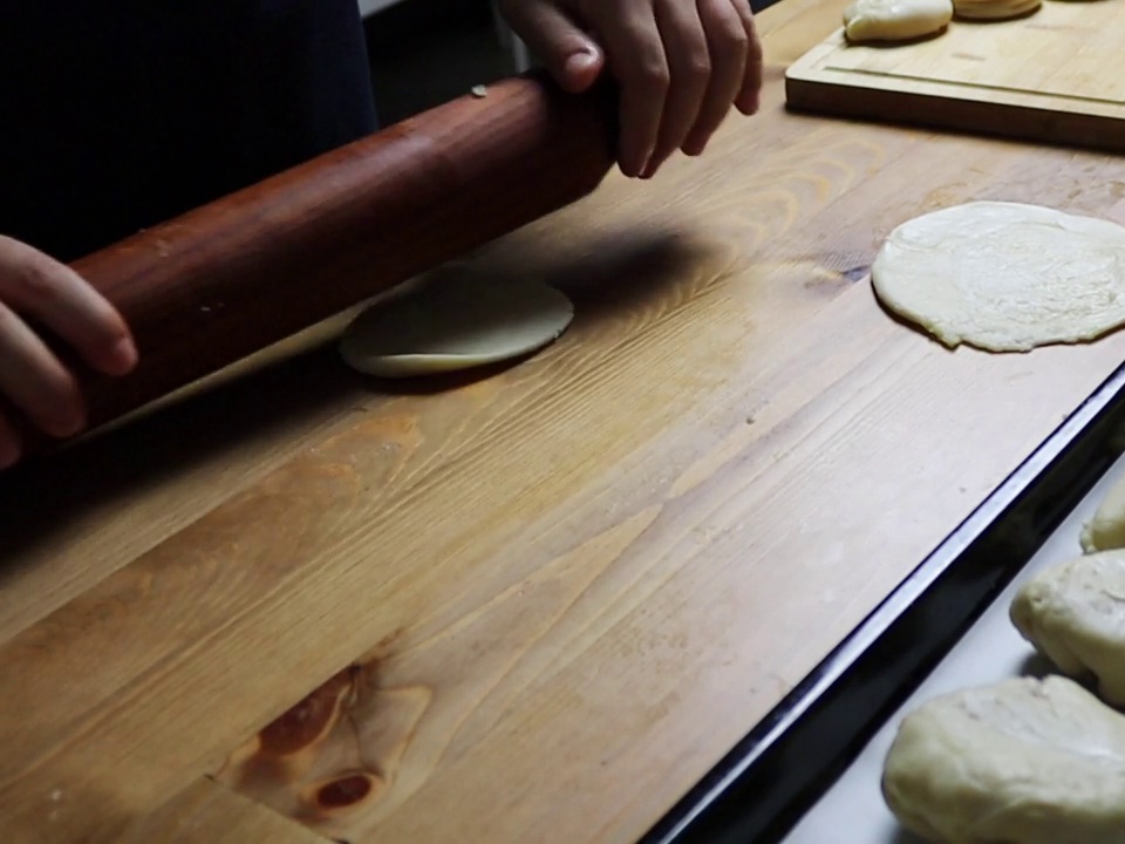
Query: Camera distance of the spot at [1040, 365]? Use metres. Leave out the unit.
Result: 0.876
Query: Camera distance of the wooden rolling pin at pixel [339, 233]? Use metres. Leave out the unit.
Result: 0.869
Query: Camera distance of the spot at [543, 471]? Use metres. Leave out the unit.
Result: 0.828
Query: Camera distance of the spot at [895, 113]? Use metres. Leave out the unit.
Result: 1.115
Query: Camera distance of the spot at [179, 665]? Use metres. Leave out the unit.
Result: 0.744
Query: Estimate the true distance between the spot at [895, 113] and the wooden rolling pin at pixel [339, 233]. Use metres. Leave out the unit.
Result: 0.359
